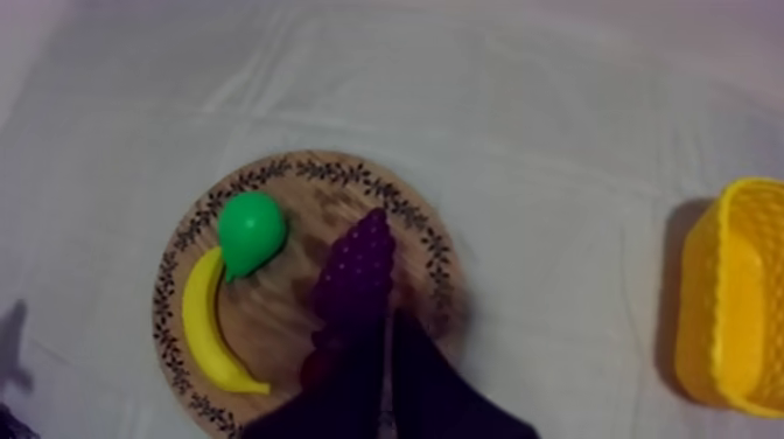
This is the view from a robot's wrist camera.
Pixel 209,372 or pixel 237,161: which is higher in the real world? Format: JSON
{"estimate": "pixel 209,372"}

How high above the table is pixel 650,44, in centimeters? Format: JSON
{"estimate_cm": 2.2}

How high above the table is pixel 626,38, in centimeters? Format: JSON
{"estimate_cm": 2.0}

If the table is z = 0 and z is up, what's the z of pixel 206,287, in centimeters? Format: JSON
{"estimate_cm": 2.9}

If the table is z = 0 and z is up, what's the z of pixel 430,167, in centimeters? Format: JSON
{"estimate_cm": 0.0}

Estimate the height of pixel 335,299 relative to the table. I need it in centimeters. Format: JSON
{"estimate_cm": 4.7}

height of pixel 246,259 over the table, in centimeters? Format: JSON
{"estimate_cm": 3.4}

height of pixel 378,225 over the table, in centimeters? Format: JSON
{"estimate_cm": 3.9}

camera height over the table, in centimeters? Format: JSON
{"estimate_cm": 40.6}

